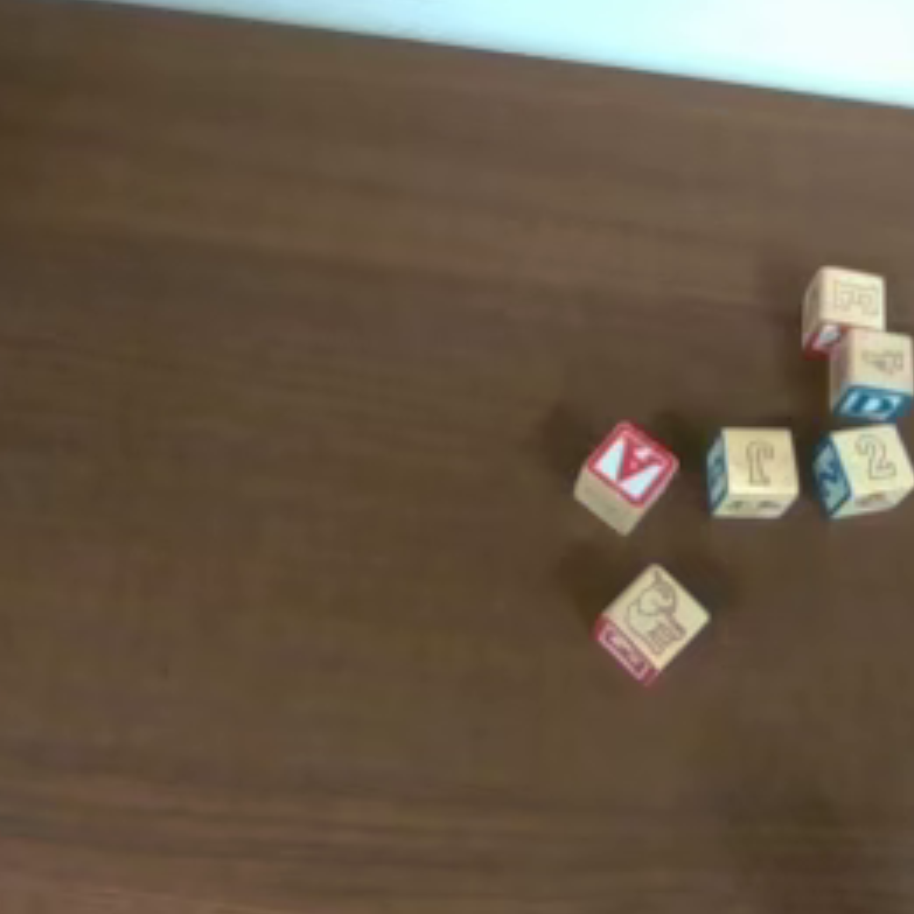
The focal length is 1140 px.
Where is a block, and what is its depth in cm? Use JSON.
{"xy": [656, 618], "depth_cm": 44.1}
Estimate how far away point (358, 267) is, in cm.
55.3
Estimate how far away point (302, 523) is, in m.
0.480
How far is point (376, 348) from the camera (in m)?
0.529
